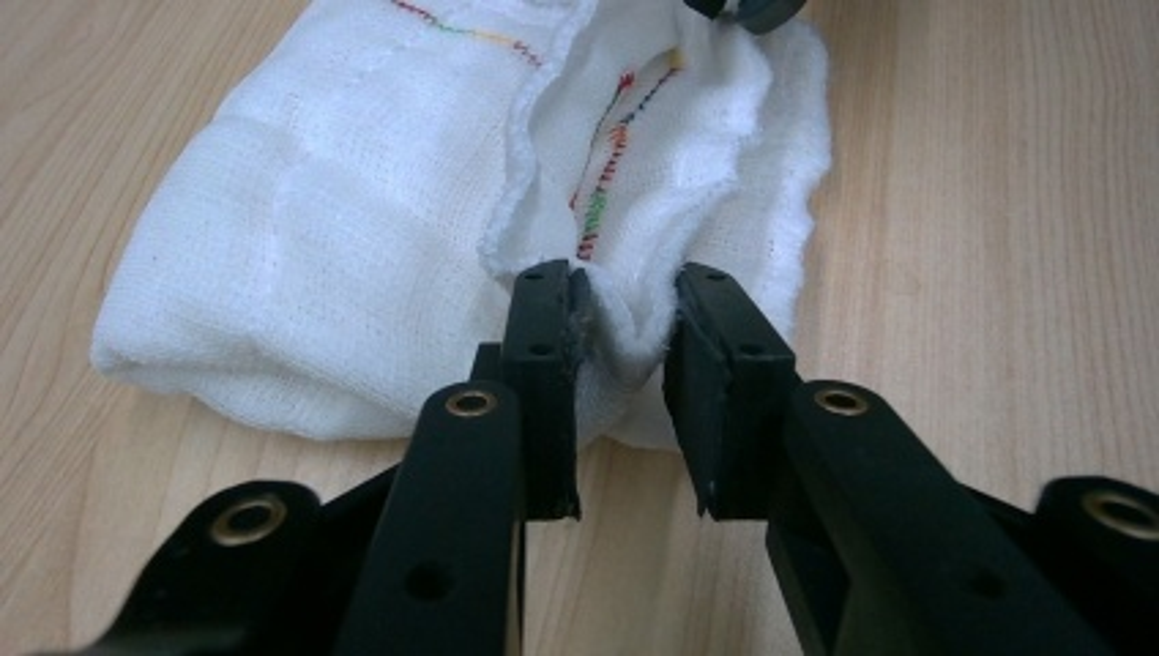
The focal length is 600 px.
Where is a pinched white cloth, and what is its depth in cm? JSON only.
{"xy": [452, 143], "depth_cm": 12.3}
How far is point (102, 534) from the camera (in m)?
0.13
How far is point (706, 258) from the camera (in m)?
0.11
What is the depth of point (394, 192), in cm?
11.3
